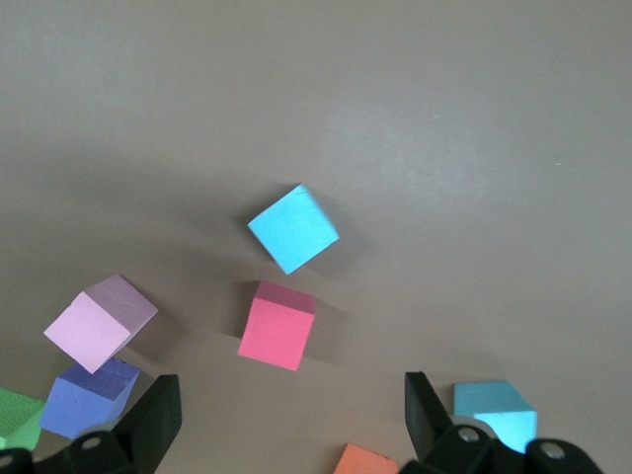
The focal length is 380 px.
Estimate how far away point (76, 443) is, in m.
0.100
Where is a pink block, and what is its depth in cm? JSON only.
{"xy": [281, 311], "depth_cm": 35.7}
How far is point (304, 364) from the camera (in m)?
0.427
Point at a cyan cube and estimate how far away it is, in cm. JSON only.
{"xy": [294, 231], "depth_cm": 34.0}
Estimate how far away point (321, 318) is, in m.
0.418
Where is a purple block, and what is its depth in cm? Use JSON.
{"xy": [84, 400], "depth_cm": 36.8}
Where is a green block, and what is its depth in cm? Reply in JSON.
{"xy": [21, 410], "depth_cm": 42.3}
